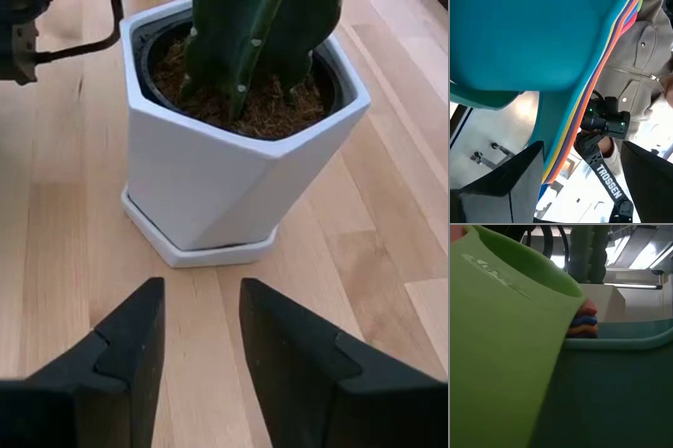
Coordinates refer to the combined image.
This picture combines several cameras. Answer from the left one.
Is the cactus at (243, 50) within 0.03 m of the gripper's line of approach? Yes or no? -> No
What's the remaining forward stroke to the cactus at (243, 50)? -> For the fingertips to be even with the cactus at (243, 50), the arm must advance 4.2 in.
